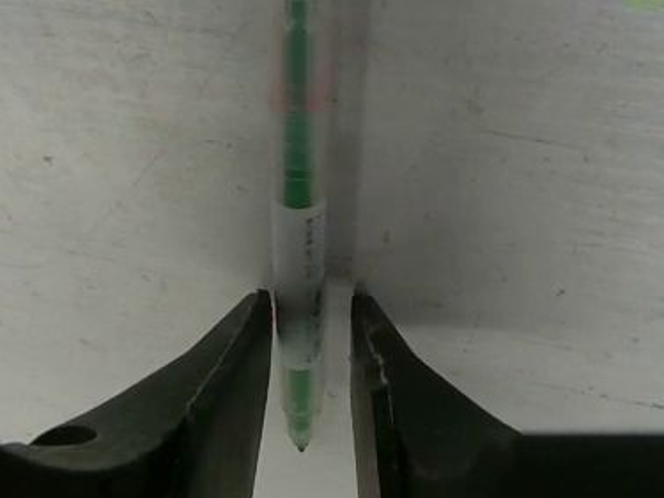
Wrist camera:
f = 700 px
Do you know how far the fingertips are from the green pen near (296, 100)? Close to 5.3cm.
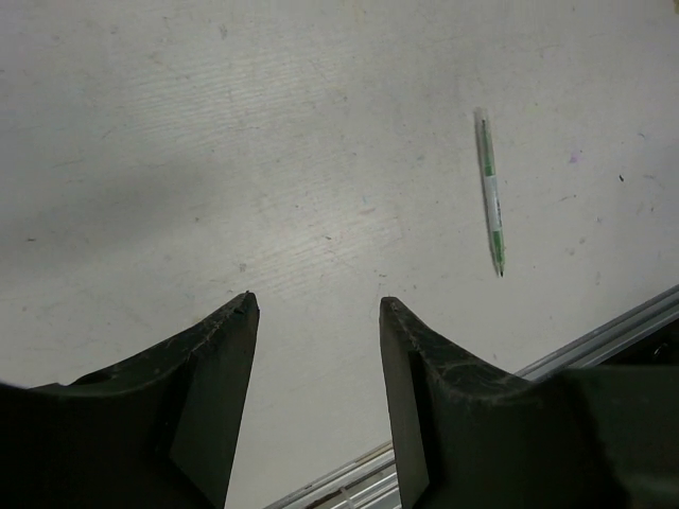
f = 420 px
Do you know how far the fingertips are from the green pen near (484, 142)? Close to 25.7cm.
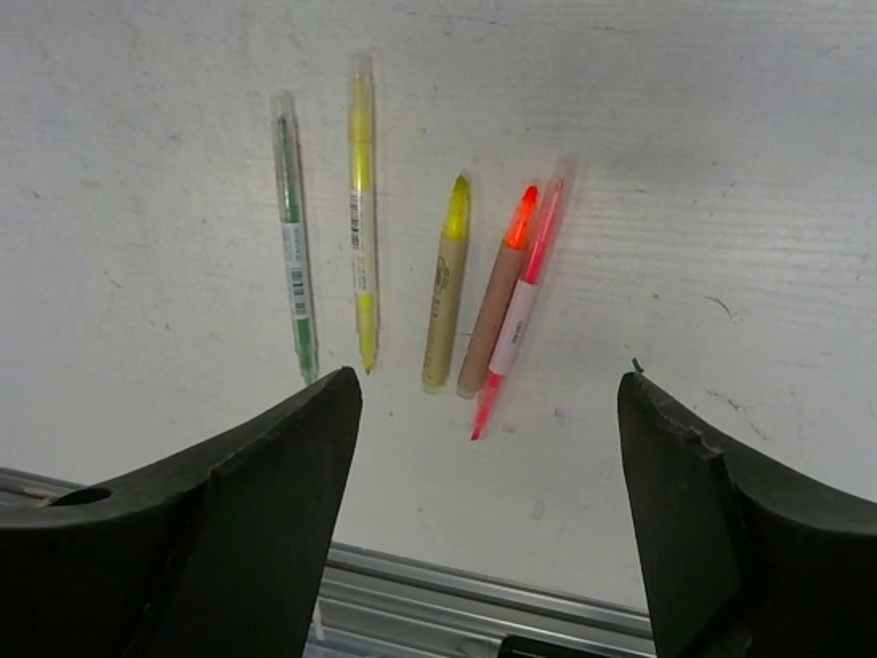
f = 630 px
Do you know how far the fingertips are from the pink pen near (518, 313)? Close to 12.4cm.
